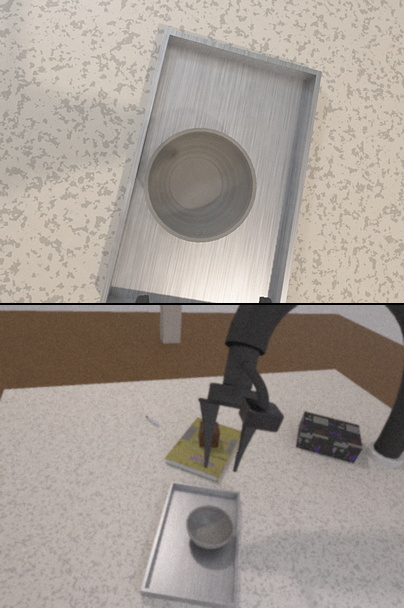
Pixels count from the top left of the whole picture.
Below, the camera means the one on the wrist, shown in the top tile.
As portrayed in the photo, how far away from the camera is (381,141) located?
0.293m

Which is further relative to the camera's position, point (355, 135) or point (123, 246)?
point (355, 135)

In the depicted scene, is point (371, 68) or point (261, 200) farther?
point (371, 68)

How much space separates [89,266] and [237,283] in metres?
0.125

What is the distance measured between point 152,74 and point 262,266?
0.647 ft

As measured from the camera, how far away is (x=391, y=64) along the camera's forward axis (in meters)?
0.304

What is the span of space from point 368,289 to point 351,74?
208 millimetres

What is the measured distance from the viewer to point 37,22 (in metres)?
0.253

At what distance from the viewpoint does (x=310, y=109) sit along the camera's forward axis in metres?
0.266

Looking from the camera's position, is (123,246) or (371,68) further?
(371,68)

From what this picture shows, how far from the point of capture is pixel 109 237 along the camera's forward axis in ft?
0.799

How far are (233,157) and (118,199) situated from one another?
10.4 centimetres

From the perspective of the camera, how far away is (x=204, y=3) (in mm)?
279

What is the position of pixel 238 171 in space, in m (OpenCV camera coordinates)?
(0.031, 0.017, 0.245)

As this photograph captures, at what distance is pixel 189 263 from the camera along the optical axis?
248 millimetres

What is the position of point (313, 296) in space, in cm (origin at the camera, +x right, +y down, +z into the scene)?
(10.2, 13.2, 26.5)

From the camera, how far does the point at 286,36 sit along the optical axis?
28.9 cm

